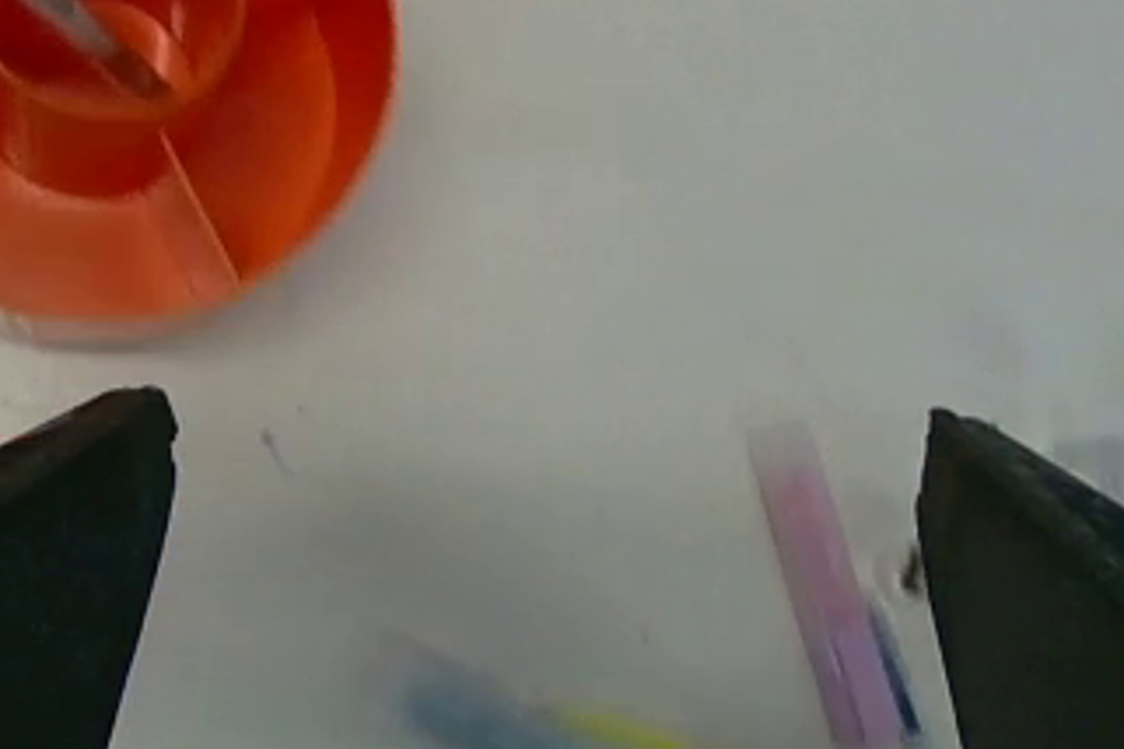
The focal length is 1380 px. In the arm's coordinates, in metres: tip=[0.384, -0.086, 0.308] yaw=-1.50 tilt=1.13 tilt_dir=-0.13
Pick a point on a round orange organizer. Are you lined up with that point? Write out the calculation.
Round orange organizer: pixel (57, 197)
Spot straight below the gripper: (200, 518)
Offset right in the image: about -0.049 m
Offset up in the image: about 0.088 m
Image right, in the arm's axes = (cos(yaw), sin(yaw)) = (cos(-1.50), sin(-1.50)) = (0.071, -0.997)
Image up, in the arm's axes = (-sin(yaw), cos(yaw)) = (0.997, 0.071)
Move = offset right * image right + offset up * image up = -0.049 * (0.071, -0.997) + 0.088 * (0.997, 0.071) = (0.084, 0.055) m
New position = tip + move = (0.384, -0.086) + (0.084, 0.055) = (0.468, -0.031) m
Length of the move = sqrt(0.084^2 + 0.055^2) = 0.100 m
Lined up (within 0.02 m)? 0.100 >= 0.02, so no
